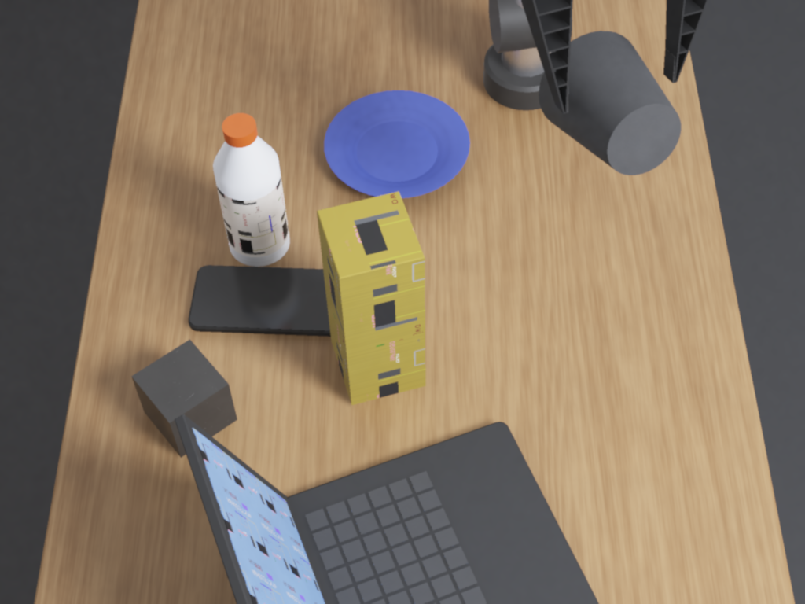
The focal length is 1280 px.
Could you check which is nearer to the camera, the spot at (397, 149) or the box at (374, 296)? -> the box at (374, 296)
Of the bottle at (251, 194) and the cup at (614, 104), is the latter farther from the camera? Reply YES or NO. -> NO
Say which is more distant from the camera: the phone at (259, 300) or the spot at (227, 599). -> the phone at (259, 300)
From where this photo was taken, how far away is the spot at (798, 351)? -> about 2.05 m
